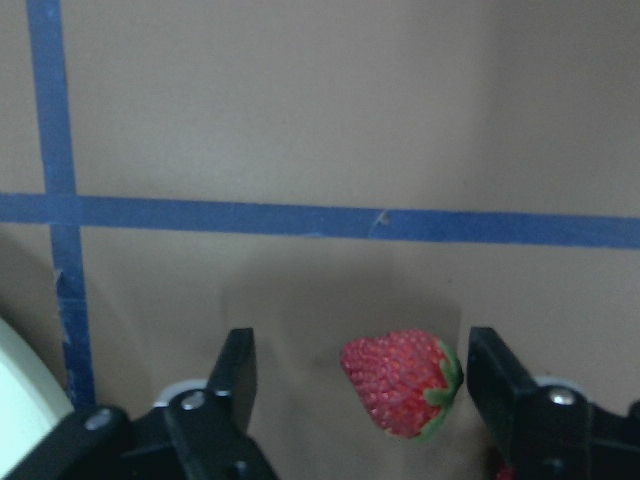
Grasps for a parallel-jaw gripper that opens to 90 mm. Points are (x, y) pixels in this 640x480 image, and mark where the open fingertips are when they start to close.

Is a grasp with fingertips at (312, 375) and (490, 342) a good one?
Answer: Yes

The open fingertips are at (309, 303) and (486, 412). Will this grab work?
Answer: Yes

